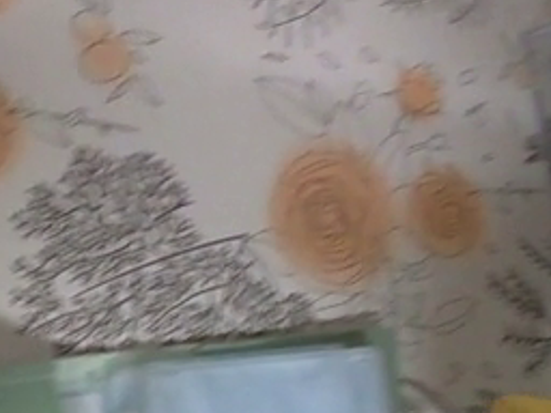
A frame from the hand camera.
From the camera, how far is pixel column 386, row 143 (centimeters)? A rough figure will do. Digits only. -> 26
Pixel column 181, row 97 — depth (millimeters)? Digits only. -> 224
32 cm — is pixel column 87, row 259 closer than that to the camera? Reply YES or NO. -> YES
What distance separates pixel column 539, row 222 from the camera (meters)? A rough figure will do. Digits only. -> 0.28
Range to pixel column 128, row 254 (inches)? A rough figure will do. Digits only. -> 8
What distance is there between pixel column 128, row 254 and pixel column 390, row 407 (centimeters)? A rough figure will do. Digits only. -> 9
